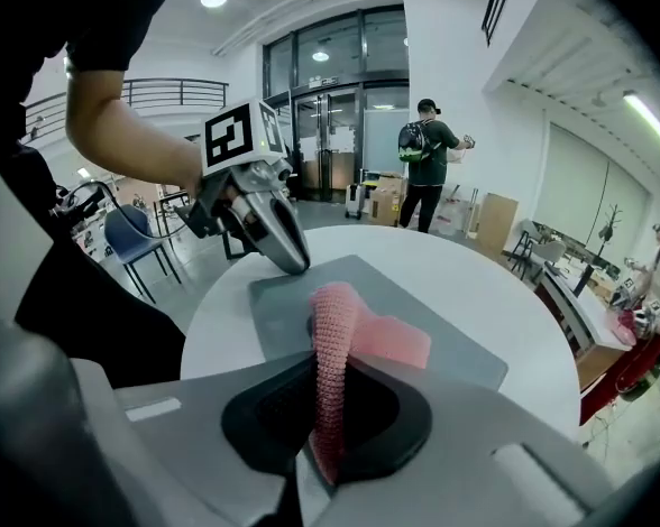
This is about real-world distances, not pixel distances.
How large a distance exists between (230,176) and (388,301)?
0.657 feet

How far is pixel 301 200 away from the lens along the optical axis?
442.8cm

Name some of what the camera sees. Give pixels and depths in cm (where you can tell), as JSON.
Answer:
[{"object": "crumpled pink cloth", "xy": [393, 339]}, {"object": "blue chair", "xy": [129, 237]}, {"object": "dark grey notebook", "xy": [456, 339], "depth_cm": 12.4}]

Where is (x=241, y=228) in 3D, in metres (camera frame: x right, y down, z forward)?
(-0.098, -0.040, 0.175)

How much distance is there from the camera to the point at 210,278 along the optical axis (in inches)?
57.17

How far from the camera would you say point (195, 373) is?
0.343 ft

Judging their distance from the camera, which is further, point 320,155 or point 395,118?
point 320,155

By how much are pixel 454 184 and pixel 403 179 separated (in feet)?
2.752

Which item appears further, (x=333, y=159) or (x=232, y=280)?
(x=333, y=159)

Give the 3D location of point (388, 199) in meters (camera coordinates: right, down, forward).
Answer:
(0.919, -1.010, 2.487)

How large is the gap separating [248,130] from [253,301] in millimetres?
168

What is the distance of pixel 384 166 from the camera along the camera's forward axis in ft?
10.449

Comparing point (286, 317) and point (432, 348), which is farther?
point (286, 317)

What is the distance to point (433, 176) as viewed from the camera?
1715mm

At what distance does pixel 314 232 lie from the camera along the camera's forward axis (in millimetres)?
378

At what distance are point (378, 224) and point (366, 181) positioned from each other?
4.413 ft

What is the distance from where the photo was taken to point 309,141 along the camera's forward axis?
358.4 centimetres

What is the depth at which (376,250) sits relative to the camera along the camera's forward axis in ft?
0.994
